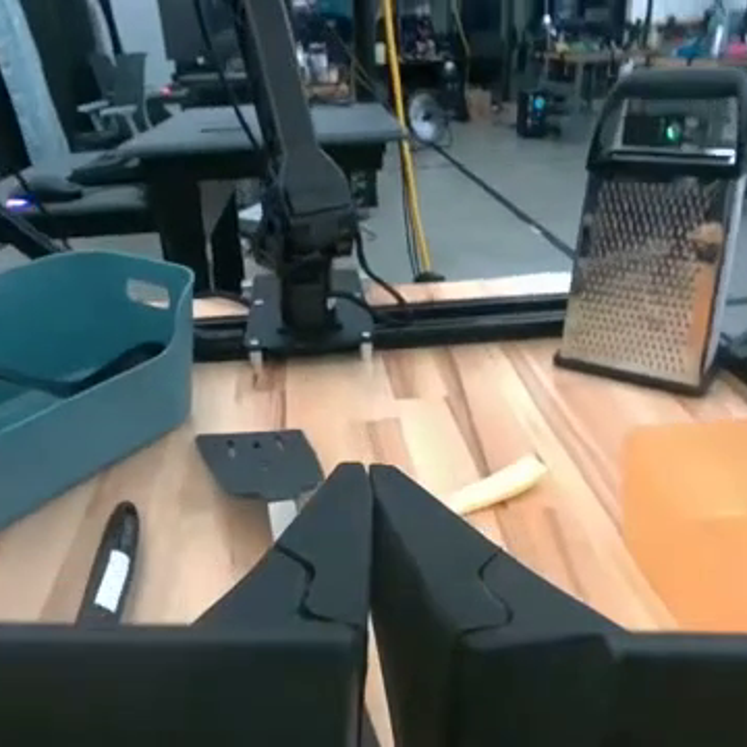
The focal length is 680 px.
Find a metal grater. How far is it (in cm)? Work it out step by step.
Pixel: (665, 189)
Opposite edges: (634, 378), (683, 71)
Apparent size = sqrt((683 - 634)^2 + (378 - 71)^2) = 311 px
True size: about 24.3 cm
Distance from the camera = focal length * true size / apparent size = 680 * 24.3 / 311 = 53.1 cm
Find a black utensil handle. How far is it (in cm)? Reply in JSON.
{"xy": [117, 552], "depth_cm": 38.6}
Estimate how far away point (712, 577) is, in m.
0.37
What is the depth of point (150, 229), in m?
1.12
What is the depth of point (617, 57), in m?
5.49
